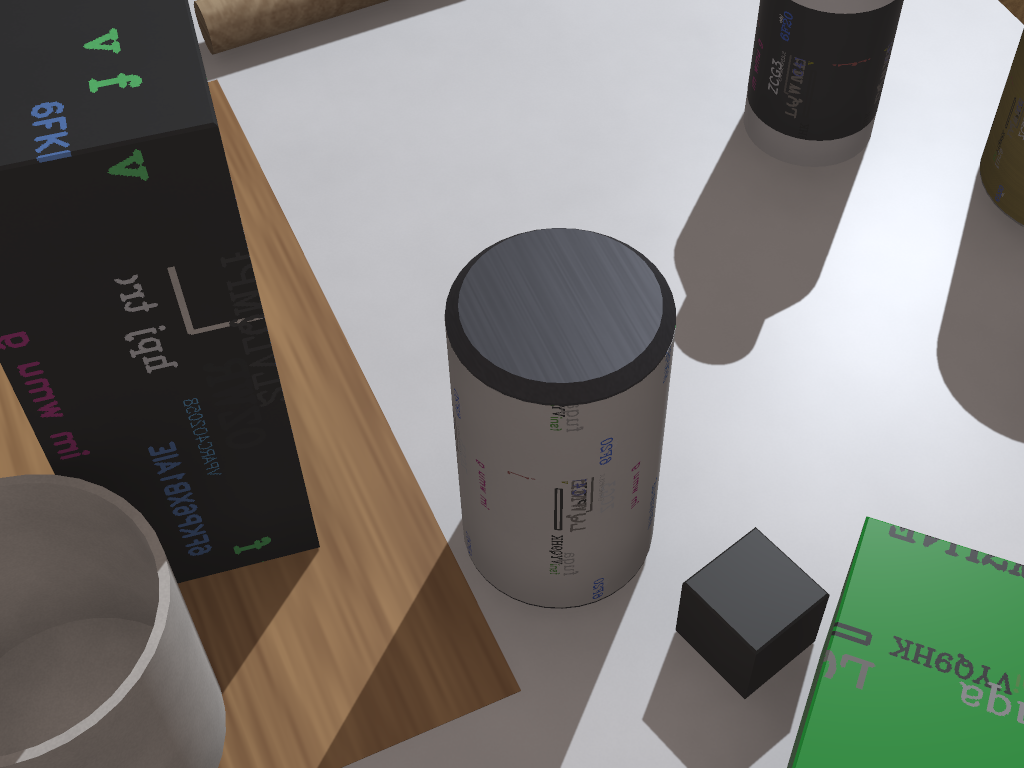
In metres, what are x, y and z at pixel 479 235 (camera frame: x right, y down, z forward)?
(-0.013, -0.061, 0.586)

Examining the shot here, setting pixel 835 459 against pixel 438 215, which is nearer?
pixel 835 459

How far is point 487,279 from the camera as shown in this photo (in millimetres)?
407

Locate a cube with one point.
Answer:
(750, 612)

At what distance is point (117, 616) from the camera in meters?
0.47

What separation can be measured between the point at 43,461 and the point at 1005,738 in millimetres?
344

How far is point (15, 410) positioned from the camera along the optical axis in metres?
0.53

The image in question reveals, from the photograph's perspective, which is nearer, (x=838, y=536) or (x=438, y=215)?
(x=838, y=536)

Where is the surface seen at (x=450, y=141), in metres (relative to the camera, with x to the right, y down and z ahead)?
(-0.027, -0.106, 0.621)

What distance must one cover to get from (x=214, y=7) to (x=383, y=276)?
0.17m

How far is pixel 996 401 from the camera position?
20.80 inches

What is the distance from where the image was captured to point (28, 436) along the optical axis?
527mm

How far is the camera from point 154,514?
45.2 cm

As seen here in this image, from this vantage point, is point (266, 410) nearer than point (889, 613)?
No

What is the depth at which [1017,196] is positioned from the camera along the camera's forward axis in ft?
1.87

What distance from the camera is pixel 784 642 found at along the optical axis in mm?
444

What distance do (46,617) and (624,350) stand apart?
21.8 cm

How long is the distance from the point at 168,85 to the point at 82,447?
0.12m
